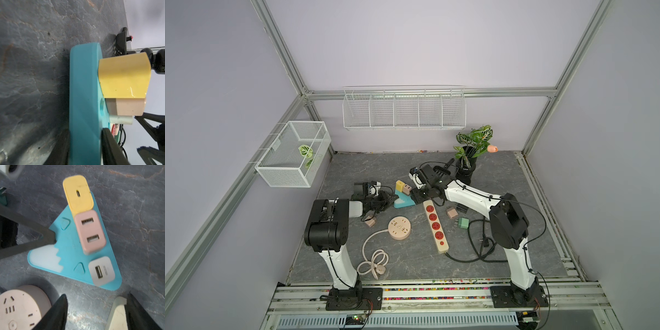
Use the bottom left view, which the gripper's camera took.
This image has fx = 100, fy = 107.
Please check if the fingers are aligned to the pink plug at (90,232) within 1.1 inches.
No.
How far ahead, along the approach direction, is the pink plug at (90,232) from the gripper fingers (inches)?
1.2 inches ahead.
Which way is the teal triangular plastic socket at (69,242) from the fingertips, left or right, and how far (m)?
It's 0.037 meters to the left.
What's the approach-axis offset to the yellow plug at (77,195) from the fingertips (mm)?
About 60 millimeters, forward only.
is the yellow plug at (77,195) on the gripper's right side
No.
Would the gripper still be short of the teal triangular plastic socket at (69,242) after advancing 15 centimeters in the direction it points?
No.
